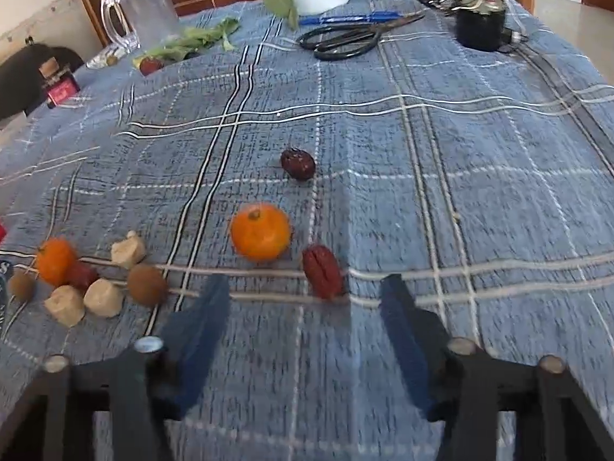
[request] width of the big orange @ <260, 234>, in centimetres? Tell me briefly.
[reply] The big orange @ <260, 234> is roughly 3.0 centimetres across.
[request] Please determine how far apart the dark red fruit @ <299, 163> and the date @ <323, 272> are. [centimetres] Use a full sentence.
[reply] The direct distance between the dark red fruit @ <299, 163> and the date @ <323, 272> works out to 7.9 centimetres.
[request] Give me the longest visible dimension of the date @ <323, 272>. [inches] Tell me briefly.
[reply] Measured end to end, the date @ <323, 272> is approximately 1.1 inches.
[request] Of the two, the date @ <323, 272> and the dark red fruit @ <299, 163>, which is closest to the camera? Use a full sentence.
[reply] The nearer to the camera, of the date @ <323, 272> and the dark red fruit @ <299, 163>, is the date.
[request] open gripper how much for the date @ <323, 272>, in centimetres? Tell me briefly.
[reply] In reality, the date @ <323, 272> is 1.6 centimetres wide.
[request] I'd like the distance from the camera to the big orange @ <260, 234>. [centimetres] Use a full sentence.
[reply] The camera sees the big orange @ <260, 234> at a depth of 16.2 centimetres.
